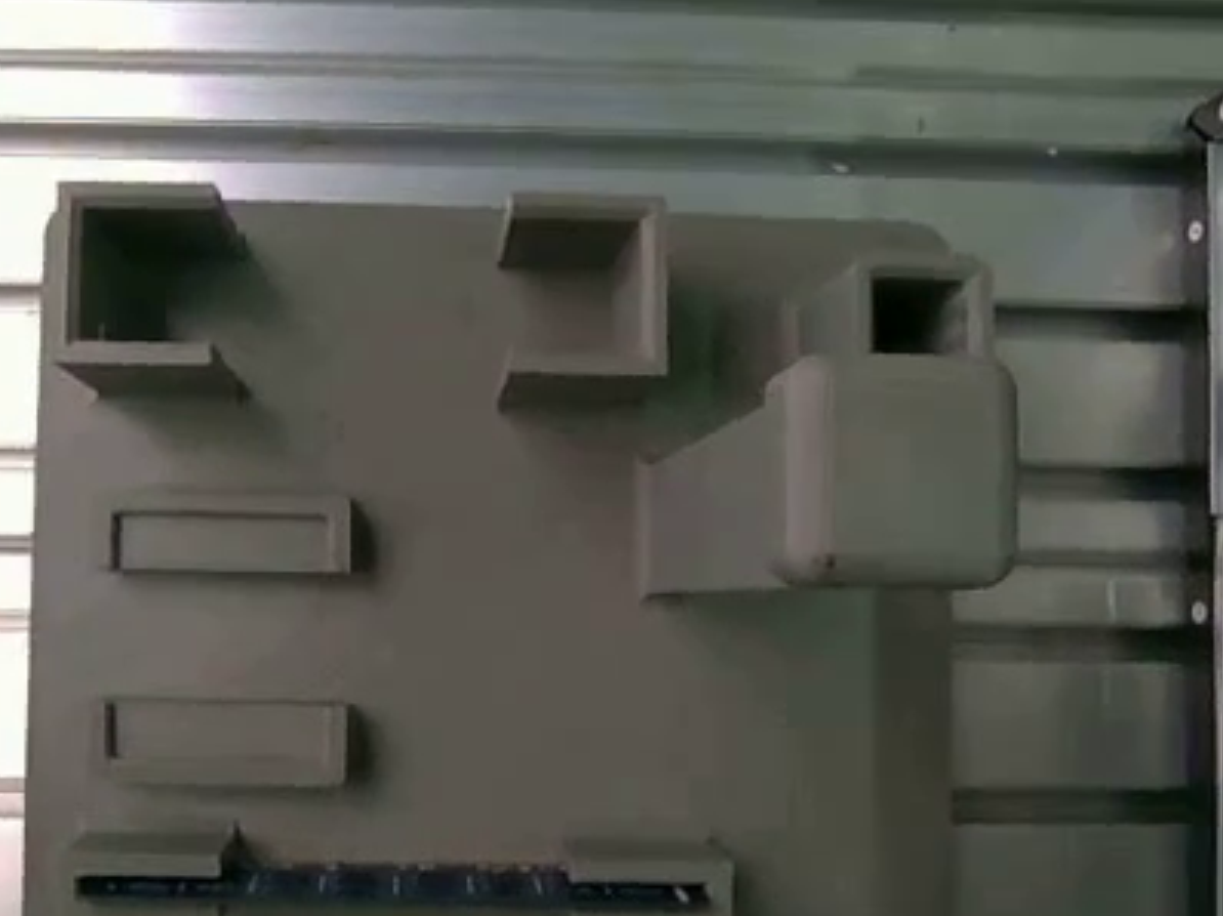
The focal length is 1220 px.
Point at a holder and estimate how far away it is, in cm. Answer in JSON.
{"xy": [474, 625], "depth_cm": 28.4}
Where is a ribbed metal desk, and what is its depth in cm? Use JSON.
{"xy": [533, 13], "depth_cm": 29.9}
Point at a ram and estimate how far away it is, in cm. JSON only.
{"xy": [382, 880], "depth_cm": 26.9}
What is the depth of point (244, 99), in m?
0.296
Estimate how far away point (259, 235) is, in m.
0.287
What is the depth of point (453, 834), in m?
0.283
